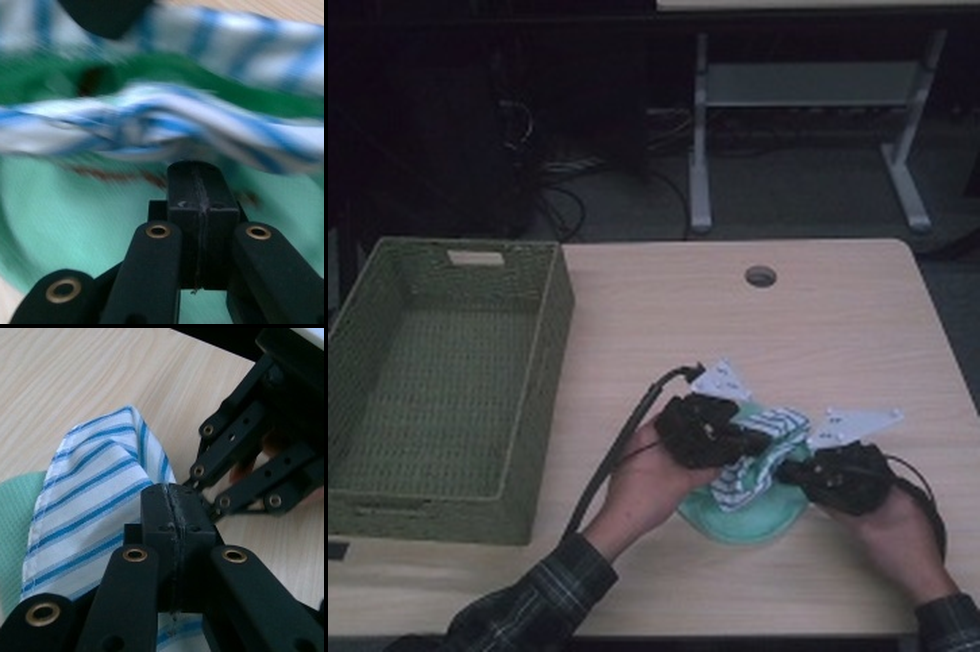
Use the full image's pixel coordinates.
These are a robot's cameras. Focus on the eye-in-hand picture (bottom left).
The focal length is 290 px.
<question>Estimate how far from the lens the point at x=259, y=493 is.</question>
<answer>14.1 centimeters</answer>
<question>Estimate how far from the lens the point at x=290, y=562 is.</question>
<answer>21.6 centimeters</answer>
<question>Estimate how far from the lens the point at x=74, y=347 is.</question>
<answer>29.6 centimeters</answer>
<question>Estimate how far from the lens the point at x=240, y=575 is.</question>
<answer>6.7 centimeters</answer>
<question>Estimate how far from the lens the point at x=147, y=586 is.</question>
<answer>6.2 centimeters</answer>
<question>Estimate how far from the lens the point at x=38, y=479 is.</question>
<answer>18.4 centimeters</answer>
